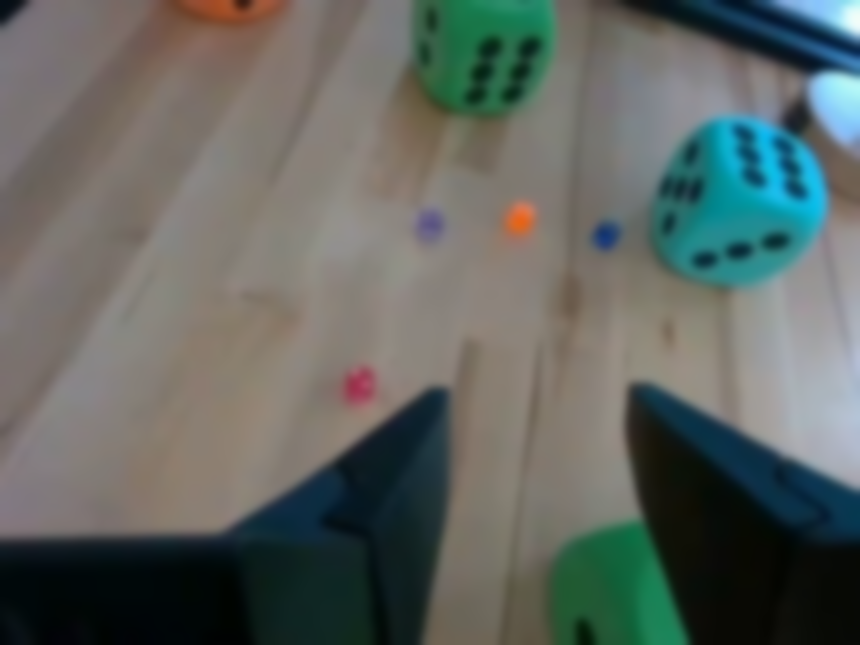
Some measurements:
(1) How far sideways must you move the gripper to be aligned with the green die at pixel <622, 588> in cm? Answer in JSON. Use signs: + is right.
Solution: {"right_cm": 3.6}
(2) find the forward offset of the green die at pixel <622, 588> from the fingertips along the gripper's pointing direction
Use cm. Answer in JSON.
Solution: {"answer_cm": 6.8}
